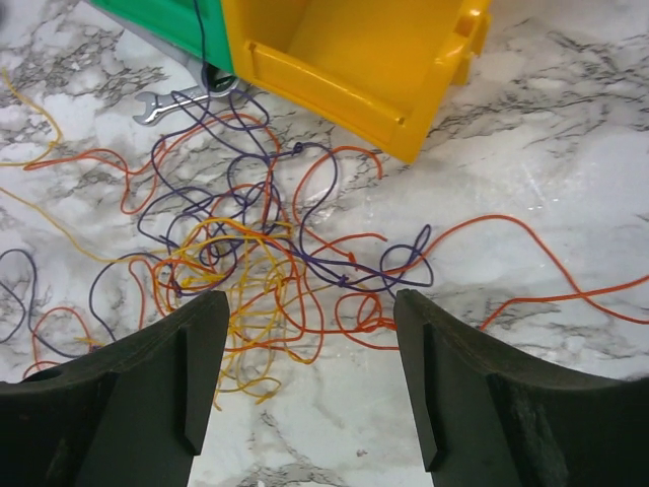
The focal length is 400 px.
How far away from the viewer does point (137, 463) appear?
0.247 ft

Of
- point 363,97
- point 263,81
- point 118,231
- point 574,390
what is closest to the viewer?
point 574,390

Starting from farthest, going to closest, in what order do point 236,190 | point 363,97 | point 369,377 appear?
point 236,190 → point 369,377 → point 363,97

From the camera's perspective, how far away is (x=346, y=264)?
26.1cm

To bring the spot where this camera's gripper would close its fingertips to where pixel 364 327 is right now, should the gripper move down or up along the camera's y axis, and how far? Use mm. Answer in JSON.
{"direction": "down", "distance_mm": 34}

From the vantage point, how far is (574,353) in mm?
224

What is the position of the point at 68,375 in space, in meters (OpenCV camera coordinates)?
(-0.046, 0.023, 0.069)

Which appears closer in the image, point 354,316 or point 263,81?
point 263,81

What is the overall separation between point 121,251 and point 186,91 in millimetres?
135

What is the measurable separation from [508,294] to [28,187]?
39.1cm

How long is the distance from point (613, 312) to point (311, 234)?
181 millimetres

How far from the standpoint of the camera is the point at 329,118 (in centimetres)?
22.3

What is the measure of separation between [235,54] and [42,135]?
0.735 ft

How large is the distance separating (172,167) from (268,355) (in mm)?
156

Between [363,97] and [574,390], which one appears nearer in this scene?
[574,390]

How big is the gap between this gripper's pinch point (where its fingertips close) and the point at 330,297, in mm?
118

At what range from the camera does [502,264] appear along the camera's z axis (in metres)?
0.233

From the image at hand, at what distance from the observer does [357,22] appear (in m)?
0.240

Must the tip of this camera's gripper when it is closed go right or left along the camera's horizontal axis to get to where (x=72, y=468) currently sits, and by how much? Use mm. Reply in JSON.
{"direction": "left", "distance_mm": 33}

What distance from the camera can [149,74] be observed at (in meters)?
0.300

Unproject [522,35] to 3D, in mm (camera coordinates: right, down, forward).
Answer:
(112, -120, 224)

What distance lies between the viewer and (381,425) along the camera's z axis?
0.259m

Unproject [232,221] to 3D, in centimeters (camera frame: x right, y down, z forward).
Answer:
(-6.6, -1.7, 27.7)

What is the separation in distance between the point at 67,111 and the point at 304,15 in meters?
0.219

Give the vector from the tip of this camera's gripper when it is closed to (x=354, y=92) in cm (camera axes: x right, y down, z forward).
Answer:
(2.0, -9.8, 5.5)

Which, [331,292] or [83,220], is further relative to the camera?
[83,220]

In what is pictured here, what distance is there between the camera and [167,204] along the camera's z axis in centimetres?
30.1
